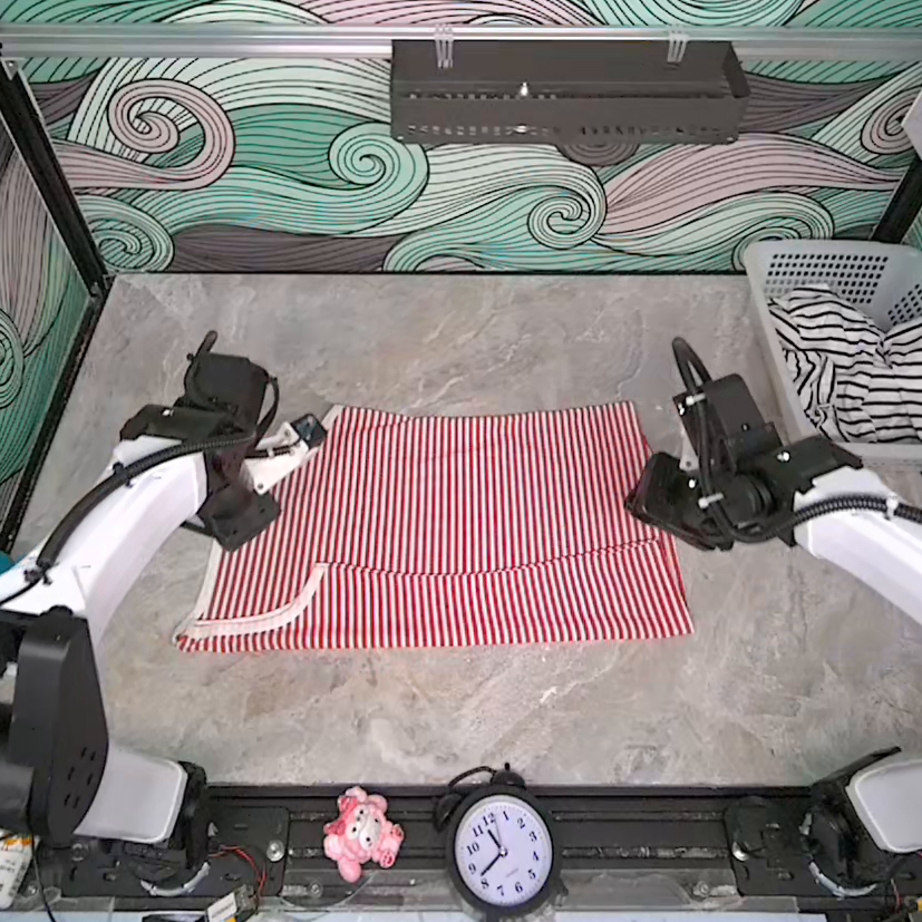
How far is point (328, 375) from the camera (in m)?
1.114
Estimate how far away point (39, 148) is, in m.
1.073
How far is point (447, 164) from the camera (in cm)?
111.9
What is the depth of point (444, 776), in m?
0.795
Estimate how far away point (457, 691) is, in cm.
84.4
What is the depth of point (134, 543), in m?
0.529
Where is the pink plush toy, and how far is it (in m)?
(361, 834), 0.726 m
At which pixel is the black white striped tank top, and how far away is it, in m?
(860, 379), 1.060 m
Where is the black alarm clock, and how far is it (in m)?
(504, 846), 0.730 m
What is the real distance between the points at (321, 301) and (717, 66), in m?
0.624
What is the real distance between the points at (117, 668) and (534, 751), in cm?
44.6
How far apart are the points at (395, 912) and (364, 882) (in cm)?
3.6
